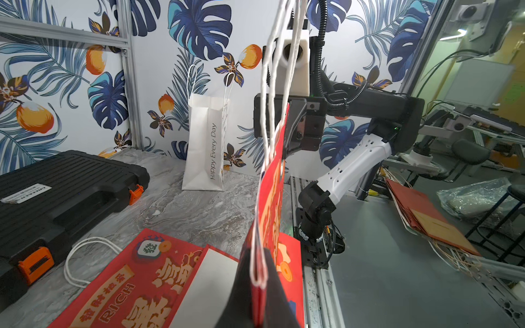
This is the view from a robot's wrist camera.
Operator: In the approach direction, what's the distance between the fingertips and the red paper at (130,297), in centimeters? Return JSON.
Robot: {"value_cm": 12.7}
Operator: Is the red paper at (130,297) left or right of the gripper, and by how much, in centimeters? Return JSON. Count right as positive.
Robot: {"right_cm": -23.5}
